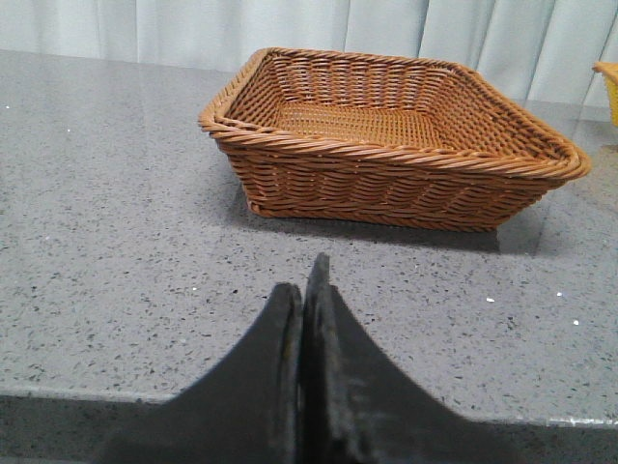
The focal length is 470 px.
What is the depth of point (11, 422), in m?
0.18
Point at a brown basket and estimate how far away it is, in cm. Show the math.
Position in the image: (410, 163)
Opposite edges: (201, 126), (585, 155)
Span in pixels = √((585 - 201)² + (155 - 126)²) = 385 px
Real span ≈ 23.5 cm
Distance from the camera = focal length × real span / span in pixels = 470 × 23.5 / 385 = 28.7 cm
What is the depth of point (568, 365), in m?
0.22
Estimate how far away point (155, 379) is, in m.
0.19
